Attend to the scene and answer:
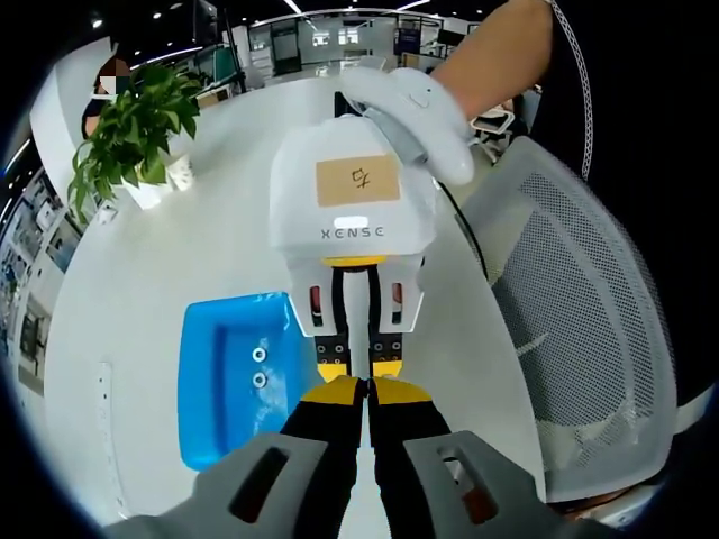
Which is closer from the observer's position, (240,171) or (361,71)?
(361,71)

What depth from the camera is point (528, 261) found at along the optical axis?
25.0 centimetres

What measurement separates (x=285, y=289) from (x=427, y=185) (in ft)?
0.72

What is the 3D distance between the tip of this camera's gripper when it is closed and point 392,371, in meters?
0.04

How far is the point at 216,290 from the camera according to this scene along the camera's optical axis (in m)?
0.27

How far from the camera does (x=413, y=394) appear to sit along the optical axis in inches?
3.38

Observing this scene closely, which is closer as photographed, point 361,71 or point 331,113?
point 361,71

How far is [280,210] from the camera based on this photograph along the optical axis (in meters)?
0.07

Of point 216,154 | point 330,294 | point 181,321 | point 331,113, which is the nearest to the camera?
point 330,294

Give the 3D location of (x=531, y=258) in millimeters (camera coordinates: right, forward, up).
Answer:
(211, 245, 15)

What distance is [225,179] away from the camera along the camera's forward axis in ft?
1.36

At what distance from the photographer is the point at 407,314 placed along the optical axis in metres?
0.15

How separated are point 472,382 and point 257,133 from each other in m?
0.74

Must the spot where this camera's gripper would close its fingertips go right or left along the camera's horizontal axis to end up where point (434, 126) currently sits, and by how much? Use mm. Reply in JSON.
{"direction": "right", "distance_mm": 19}

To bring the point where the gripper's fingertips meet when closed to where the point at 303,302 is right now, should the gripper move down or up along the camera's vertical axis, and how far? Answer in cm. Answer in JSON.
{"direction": "up", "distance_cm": 3.8}

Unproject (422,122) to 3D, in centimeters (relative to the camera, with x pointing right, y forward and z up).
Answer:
(1.9, 6.5, 4.8)

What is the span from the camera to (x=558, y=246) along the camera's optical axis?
211 millimetres

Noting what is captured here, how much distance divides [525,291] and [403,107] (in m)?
0.28

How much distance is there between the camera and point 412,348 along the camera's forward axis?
226 mm

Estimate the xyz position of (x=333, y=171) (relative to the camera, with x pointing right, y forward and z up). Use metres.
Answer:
(-0.010, 0.070, 0.031)

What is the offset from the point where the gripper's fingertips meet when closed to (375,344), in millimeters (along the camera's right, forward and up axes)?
(4, 37, 9)

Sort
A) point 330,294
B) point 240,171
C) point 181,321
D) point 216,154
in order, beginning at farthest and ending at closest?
point 216,154, point 240,171, point 181,321, point 330,294

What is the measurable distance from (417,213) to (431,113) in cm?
3.5

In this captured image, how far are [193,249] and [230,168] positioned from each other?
0.24 metres

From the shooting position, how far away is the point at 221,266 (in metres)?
0.29

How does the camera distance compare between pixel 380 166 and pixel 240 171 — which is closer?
pixel 380 166
